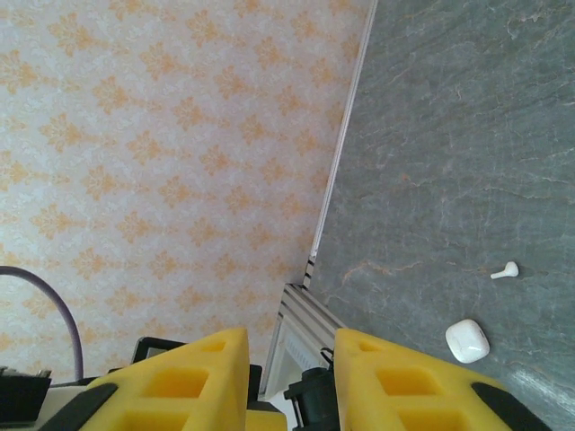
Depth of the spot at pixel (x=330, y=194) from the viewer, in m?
0.719 meters

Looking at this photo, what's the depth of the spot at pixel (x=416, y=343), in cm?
49.7 centimeters

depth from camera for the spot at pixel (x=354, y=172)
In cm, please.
64.6 centimeters

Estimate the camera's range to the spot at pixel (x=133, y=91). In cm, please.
56.7 centimeters

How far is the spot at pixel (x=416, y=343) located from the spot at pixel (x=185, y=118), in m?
0.520 meters

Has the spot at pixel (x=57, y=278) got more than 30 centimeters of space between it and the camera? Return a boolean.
true

